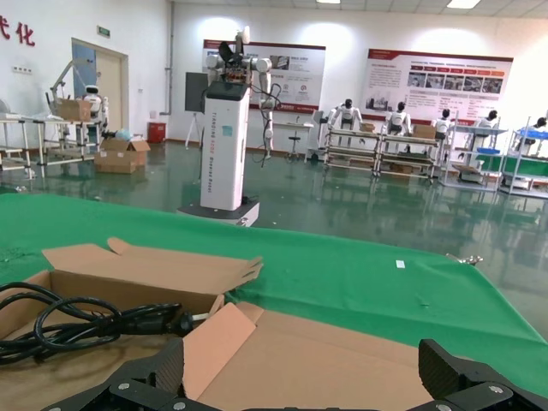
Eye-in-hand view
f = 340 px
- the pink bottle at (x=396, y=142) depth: pink bottle not visible
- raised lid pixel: (x=342, y=360)
